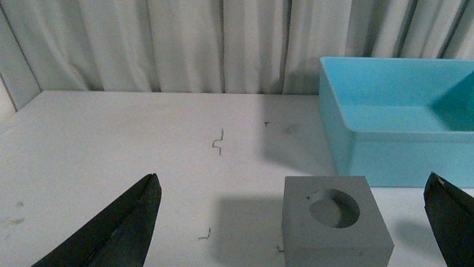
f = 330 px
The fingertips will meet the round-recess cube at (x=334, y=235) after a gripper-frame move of 6.2 centimetres to the right, 17.5 centimetres down and 11.8 centimetres forward.
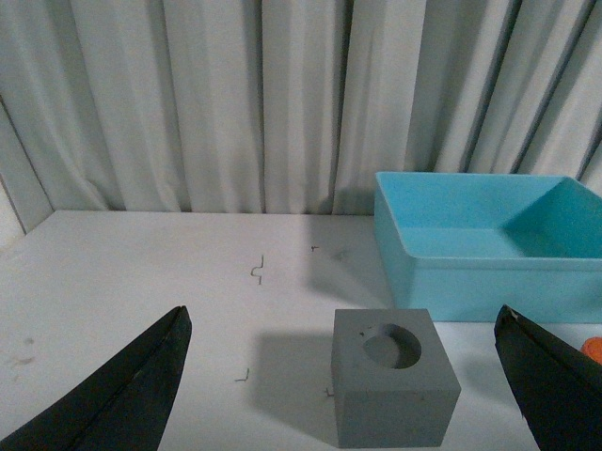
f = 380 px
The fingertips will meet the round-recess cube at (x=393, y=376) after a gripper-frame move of 6.4 centimetres to the right, 17.5 centimetres down and 11.9 centimetres forward.
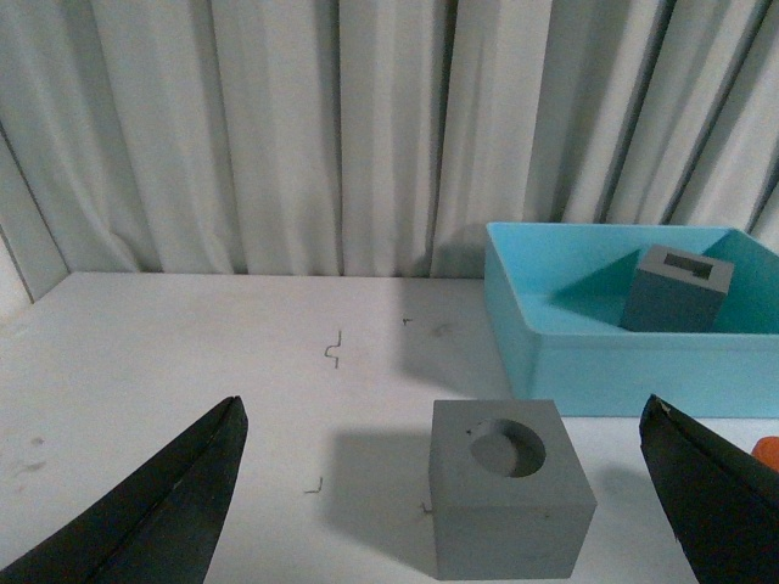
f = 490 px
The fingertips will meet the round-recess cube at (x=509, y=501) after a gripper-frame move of 6.2 centimetres to the right, 17.5 centimetres down and 10.8 centimetres forward.
